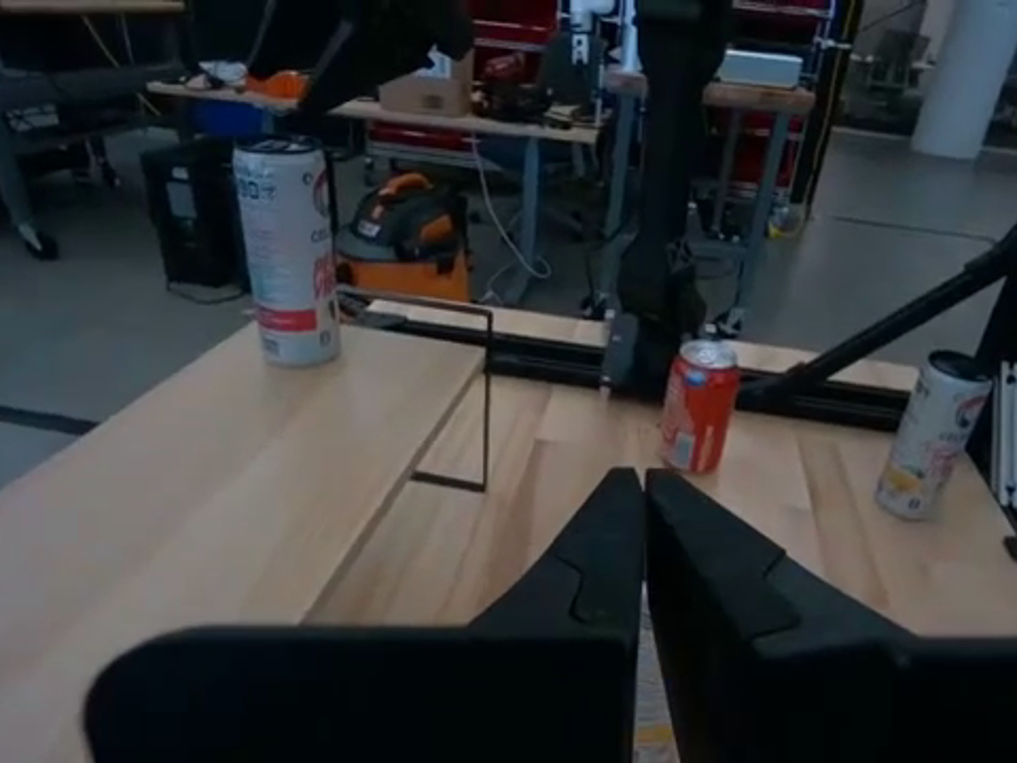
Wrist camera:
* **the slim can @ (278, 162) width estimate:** 5 cm
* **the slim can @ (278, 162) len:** 16 cm
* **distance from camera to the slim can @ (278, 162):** 43 cm
